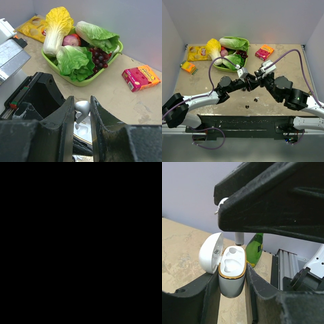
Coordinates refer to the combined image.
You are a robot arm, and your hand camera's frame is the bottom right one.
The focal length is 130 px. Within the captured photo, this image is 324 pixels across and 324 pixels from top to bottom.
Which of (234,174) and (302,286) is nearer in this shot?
(234,174)

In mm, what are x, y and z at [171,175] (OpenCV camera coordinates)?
(-348, -328, 627)

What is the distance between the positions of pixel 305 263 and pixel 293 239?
0.139 m

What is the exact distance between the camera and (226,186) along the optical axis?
0.072 meters

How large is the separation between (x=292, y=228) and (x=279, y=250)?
2.168ft

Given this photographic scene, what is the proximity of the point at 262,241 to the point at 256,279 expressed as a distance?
16.04 inches

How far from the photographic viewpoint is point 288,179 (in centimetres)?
5.4

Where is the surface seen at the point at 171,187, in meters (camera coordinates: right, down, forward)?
(-0.367, -0.282, 0.661)

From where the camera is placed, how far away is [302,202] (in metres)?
0.061

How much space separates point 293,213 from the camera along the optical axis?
0.216 feet

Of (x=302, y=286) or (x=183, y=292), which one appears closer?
(x=183, y=292)

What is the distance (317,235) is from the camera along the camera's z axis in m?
0.074

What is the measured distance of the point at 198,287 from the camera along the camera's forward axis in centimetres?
7.8

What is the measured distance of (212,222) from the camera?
0.706 metres

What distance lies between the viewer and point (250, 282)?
0.289 ft

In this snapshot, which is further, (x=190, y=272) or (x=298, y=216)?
(x=190, y=272)

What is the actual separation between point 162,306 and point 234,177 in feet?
0.212

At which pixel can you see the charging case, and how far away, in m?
(232, 288), 0.104 m
